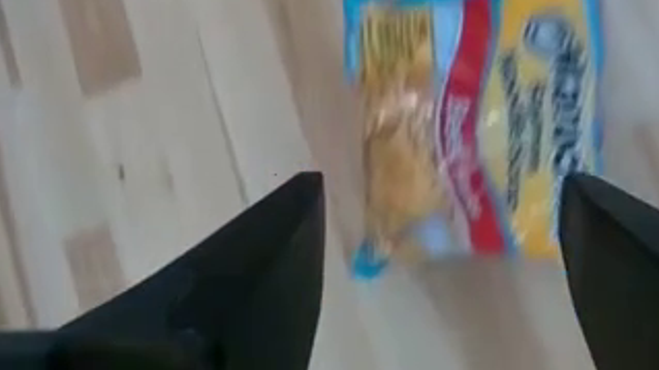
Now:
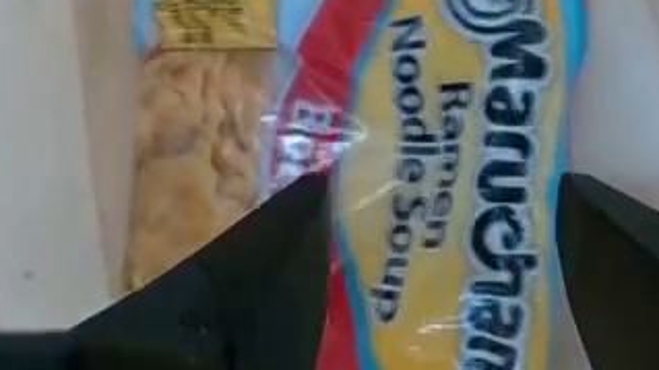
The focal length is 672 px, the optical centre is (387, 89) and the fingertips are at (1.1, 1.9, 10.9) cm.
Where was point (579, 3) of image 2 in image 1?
[599, 32]
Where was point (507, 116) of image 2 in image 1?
[564, 100]
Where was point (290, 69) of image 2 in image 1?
[442, 84]
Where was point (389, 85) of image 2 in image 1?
[500, 89]
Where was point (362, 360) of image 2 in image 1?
[502, 231]
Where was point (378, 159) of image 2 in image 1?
[498, 129]
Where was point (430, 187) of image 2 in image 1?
[527, 141]
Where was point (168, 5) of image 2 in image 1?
[370, 53]
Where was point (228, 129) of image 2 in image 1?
[413, 120]
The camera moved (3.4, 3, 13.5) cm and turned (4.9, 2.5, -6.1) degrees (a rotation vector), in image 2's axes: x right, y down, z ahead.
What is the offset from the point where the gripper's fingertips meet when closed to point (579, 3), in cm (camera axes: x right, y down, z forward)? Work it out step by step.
In image 1: (599, 32)
Lens distortion: small
Corrected for the turn = (599, 32) rotated by (-4.9, -2.5, 6.1) degrees = (569, 111)
Shift in y = 111 - 3 = 108 px
Pixels from centre = 111 - 89 = 22 px
Depth = (focal length * move down - pixels from centre * move ahead) / shift = (672 * 3 - 22 * 13.5) / 108 = (2016 - 297) / 108 = 1719 / 108 = 15.9 cm
Right of the camera = (x - centre x) * depth / focal length = (579 - 387) * 15.9 / 672 = 4.5 cm
Down from the camera = (y - centre y) * depth / focal length = (3 - 89) * 15.9 / 672 = -2.0 cm
From the fingertips = (right, down, depth) - fingertips = (4.5, -2.0, 15.9) - (1.1, 1.9, 10.9) = (3.4, -3.9, 5.0) cm
Would the fingertips close on that exact spot? no
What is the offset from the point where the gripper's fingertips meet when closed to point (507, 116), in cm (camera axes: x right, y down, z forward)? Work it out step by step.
In image 1: (564, 100)
Lens distortion: small
Corrected for the turn = (564, 100) rotated by (-4.9, -2.5, 6.1) degrees = (529, 174)
Shift in y = 174 - 116 = 58 px
Pixels from centre = 174 - 89 = 85 px
Depth = (focal length * move down - pixels from centre * move ahead) / shift = (672 * 3 - 85 * 13.5) / 58 = (2016 - 1147.5) / 58 = 868.5 / 58 = 15.0 cm
Right of the camera = (x - centre x) * depth / focal length = (507 - 387) * 15.0 / 672 = 2.7 cm
Down from the camera = (y - centre y) * depth / focal length = (116 - 89) * 15.0 / 672 = 0.6 cm
From the fingertips = (right, down, depth) - fingertips = (2.7, 0.6, 15.0) - (1.1, 1.9, 10.9) = (1.6, -1.3, 4.1) cm
Would the fingertips close on that exact spot? no
